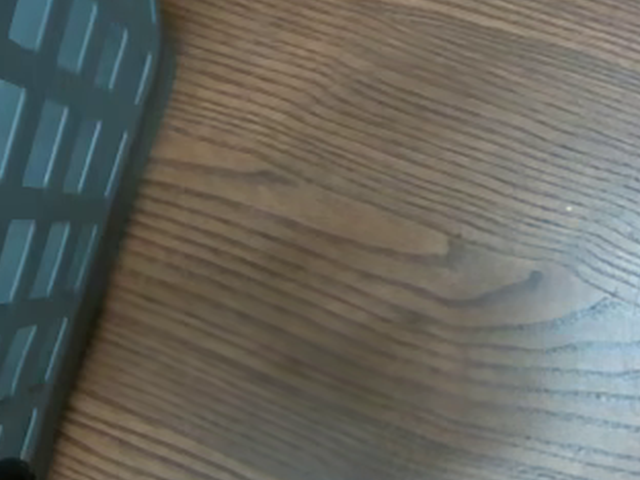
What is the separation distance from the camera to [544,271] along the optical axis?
26.7 cm

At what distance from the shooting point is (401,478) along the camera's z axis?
0.275 m

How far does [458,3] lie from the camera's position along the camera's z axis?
280 millimetres

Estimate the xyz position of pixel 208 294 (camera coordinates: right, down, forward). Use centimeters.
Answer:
(-4.8, 2.4, 29.6)

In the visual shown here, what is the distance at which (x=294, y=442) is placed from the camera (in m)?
0.285

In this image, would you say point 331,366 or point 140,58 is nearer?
point 140,58

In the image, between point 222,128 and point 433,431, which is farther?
point 222,128

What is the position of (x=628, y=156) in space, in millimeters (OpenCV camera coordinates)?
(126, -34, 262)

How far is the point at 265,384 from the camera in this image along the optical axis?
0.289 meters

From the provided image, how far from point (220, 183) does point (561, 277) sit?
0.494 feet

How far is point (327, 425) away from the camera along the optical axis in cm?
28.3

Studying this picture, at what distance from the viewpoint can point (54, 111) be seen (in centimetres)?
20.6

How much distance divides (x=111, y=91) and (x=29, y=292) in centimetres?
7.3

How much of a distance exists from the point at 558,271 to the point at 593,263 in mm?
14

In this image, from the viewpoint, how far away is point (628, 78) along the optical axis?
0.264 m

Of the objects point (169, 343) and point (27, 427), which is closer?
point (27, 427)

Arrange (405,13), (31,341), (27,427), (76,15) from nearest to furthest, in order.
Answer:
(76,15) < (31,341) < (27,427) < (405,13)

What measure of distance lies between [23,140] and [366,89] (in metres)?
0.142

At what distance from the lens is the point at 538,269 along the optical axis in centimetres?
26.7

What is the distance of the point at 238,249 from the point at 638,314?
170mm

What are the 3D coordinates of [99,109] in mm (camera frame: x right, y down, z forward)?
(-73, -44, 233)

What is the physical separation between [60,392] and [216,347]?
0.065m

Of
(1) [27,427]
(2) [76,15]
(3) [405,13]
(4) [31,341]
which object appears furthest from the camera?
(3) [405,13]
